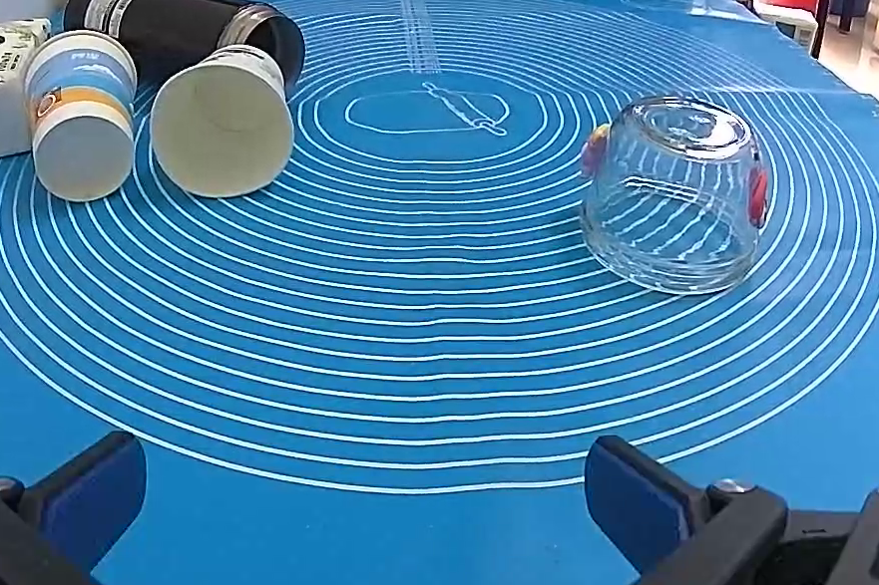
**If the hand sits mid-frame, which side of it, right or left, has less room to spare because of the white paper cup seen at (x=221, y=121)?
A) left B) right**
A

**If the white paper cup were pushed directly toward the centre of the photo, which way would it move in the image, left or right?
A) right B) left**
A

